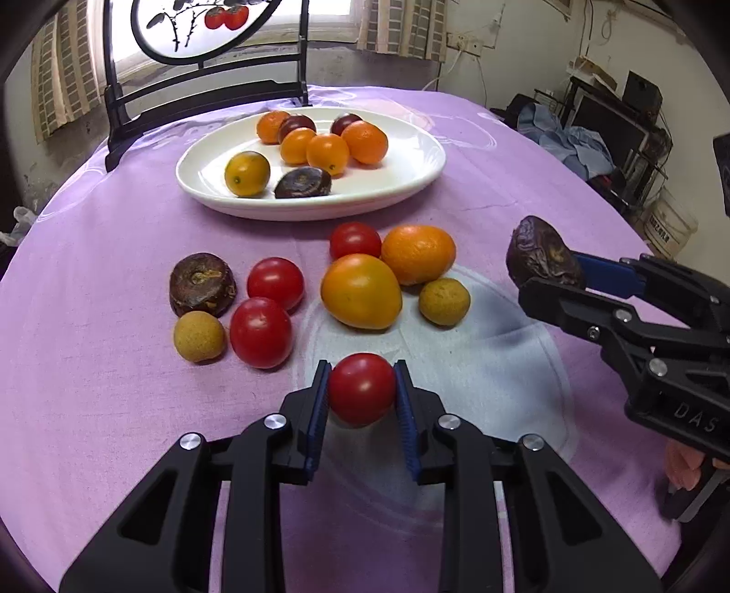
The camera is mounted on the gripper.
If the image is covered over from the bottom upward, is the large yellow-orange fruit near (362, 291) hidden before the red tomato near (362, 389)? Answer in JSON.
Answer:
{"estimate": "no"}
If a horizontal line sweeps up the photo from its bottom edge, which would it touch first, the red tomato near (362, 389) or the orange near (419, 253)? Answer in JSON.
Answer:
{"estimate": "the red tomato"}
